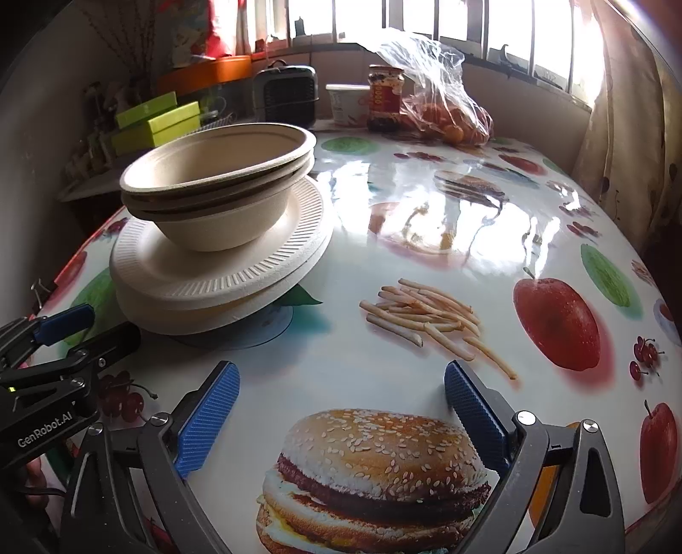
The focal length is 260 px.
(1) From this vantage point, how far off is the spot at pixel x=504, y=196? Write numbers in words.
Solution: Twenty-five centimetres.
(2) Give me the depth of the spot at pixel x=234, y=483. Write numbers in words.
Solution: Eight centimetres.
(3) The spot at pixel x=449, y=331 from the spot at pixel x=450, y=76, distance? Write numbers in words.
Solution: Fifty-five centimetres.
